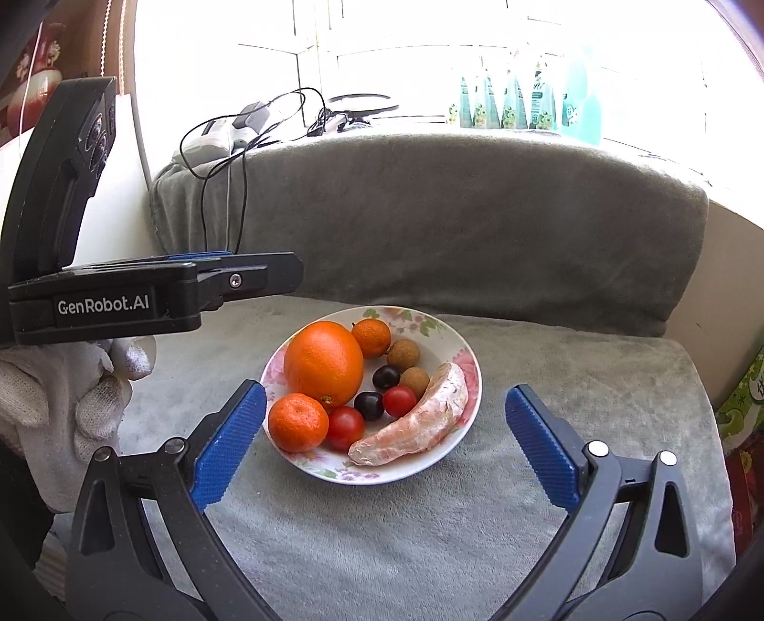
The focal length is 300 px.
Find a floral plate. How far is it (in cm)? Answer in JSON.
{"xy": [439, 341], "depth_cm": 26.2}
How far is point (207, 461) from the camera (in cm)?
6.3
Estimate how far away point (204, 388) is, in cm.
26.0
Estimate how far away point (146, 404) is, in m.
0.236
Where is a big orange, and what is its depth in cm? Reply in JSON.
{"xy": [322, 358], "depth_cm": 20.3}
